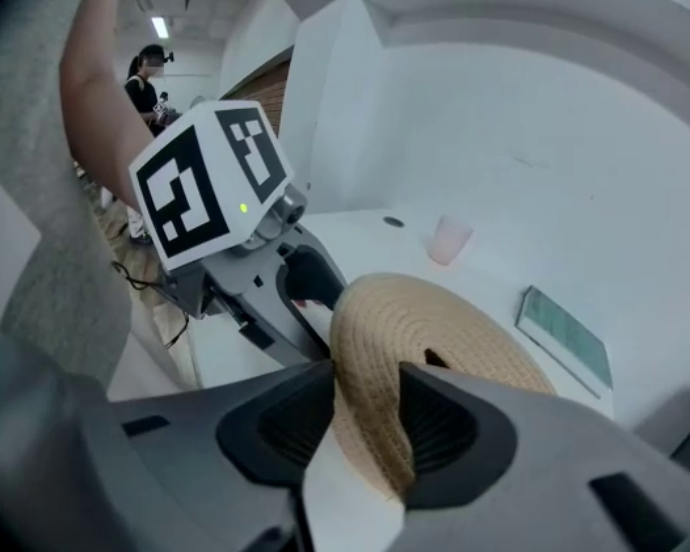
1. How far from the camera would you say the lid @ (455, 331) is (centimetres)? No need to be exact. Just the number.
14
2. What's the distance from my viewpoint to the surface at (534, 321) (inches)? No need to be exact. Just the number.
11
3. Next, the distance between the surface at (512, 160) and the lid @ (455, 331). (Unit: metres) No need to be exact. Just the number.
0.48
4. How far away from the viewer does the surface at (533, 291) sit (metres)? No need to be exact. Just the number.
0.34
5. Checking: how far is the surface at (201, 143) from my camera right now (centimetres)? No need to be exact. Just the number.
7
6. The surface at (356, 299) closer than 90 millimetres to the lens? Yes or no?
no
